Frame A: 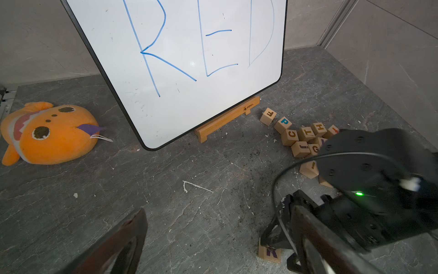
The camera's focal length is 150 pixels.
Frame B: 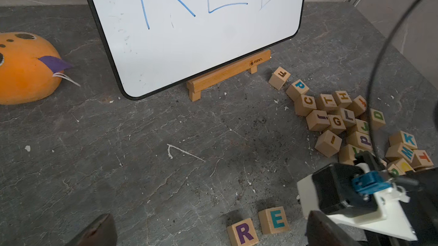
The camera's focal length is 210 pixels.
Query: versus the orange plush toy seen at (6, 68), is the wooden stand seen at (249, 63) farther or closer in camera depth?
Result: farther
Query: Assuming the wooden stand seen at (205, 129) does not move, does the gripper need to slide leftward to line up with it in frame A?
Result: yes
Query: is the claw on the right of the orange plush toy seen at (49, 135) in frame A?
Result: yes
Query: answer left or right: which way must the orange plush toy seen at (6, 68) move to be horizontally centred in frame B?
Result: right
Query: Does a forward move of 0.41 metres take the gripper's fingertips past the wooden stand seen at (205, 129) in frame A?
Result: yes
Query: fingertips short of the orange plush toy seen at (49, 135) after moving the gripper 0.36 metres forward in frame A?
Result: no
